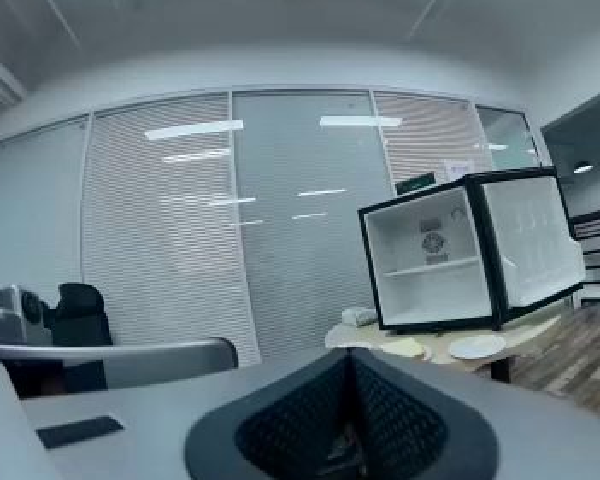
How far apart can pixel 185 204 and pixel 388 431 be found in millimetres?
1770

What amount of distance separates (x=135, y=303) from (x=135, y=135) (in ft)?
3.699

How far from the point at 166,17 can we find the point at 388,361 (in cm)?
303.3

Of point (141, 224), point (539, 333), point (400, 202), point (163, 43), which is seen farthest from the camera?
point (163, 43)

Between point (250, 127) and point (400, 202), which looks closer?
point (400, 202)

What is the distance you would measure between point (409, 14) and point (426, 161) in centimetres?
191.5

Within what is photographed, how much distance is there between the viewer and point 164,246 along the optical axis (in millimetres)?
1590

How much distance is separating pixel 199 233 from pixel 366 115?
5.007ft

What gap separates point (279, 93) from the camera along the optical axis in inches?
72.72

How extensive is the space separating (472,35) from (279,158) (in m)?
2.865

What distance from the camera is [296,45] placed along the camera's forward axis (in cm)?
193.4

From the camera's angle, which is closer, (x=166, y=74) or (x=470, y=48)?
(x=166, y=74)

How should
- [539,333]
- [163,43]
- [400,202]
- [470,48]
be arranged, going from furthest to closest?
[470,48]
[163,43]
[400,202]
[539,333]

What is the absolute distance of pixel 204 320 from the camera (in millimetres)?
1550

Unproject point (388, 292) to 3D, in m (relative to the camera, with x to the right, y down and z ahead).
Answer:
(0.336, 0.209, 0.946)

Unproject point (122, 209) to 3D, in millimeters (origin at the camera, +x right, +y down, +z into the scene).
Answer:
(-1171, -184, 1591)

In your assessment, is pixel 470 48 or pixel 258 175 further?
pixel 470 48

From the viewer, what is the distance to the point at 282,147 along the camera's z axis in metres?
1.776

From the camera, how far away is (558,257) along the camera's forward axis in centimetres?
59.4

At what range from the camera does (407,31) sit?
2.088 metres

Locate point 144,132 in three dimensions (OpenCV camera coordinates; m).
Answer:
(-1.135, -0.738, 1.692)

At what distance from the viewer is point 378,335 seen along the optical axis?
0.927m

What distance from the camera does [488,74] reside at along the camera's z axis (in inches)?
84.48
